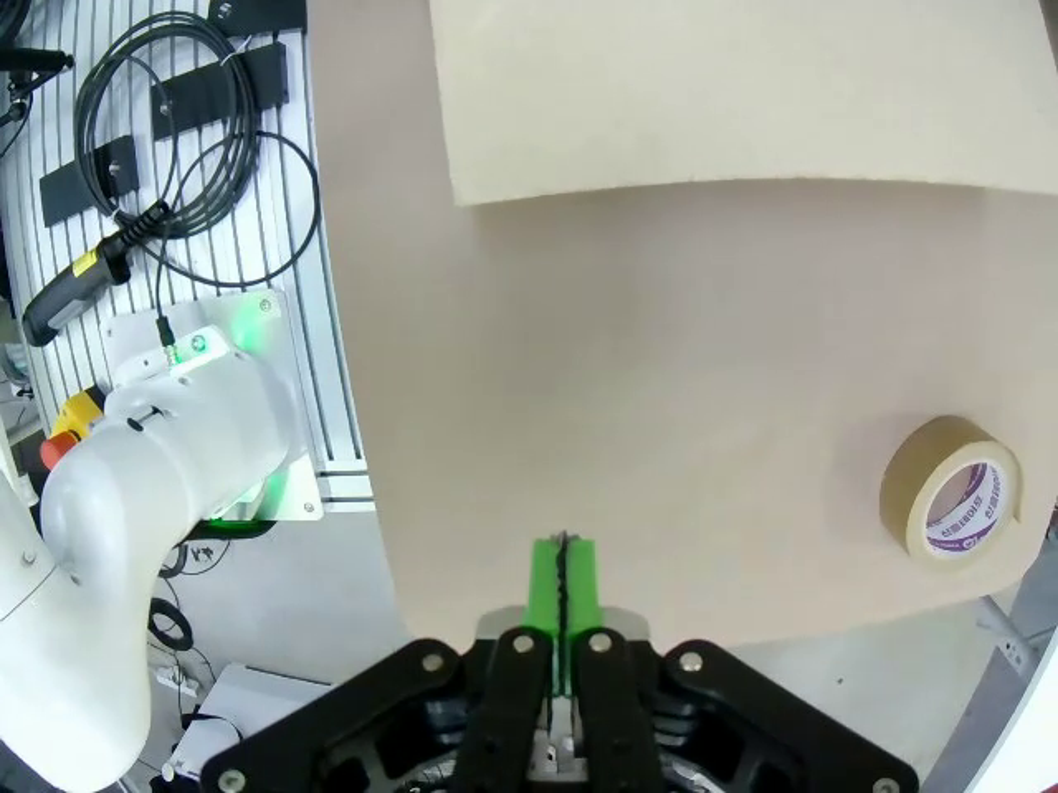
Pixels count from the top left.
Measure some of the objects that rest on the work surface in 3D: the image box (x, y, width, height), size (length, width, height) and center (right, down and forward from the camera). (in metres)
beige masking tape roll: [879, 416, 143, 154], [0.113, 0.103, 0.051], [0.314, 0.069, 0.359] m

